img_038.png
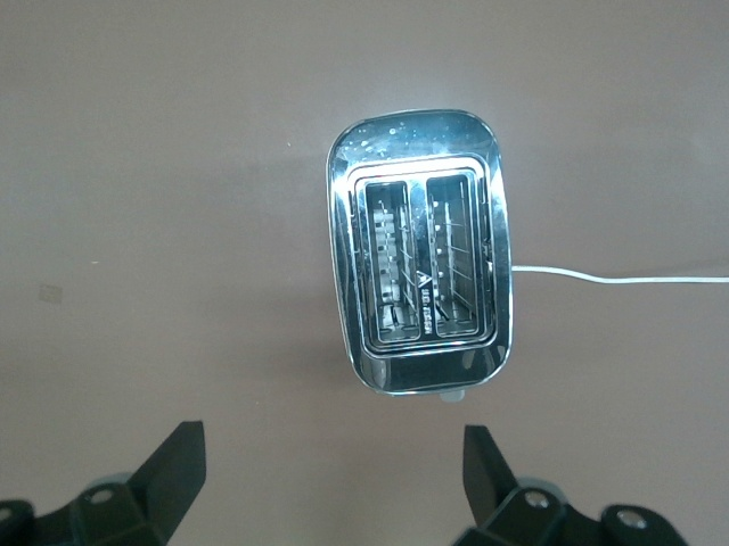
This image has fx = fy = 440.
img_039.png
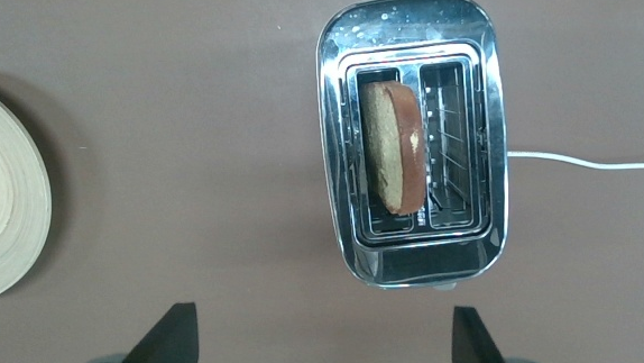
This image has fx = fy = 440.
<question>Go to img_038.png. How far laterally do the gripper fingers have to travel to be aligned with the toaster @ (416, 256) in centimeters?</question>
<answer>right: 5.6 centimeters</answer>
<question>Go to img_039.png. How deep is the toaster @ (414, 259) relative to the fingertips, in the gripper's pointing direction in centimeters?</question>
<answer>21.0 centimeters</answer>
